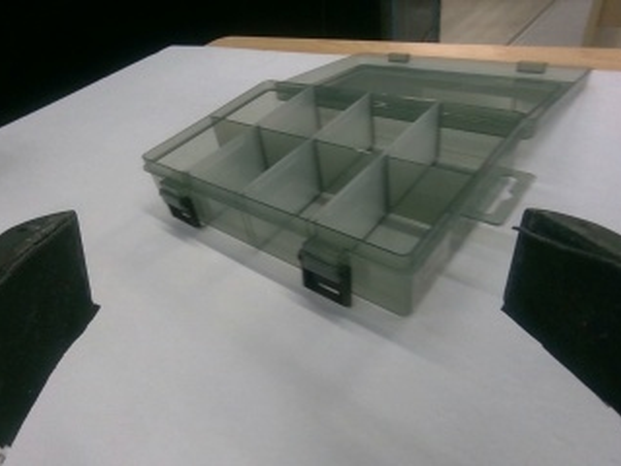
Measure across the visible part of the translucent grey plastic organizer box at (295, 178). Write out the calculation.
True size ≈ 21.7 cm
Opposite edges: (145, 170), (523, 191)
Apparent size = √((523 - 145)² + (191 - 170)²) = 379 px
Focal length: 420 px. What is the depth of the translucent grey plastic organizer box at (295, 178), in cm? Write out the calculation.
Depth = focal length · true size / apparent size = 420 · 21.7 / 379 = 24.0 cm
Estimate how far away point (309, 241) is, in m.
0.20
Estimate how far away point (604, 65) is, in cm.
33.2
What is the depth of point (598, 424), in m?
0.14
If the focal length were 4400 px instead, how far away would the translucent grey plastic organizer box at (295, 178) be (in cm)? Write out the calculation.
Depth = focal length · true size / apparent size = 4400 · 21.7 / 379 = 251.9 cm
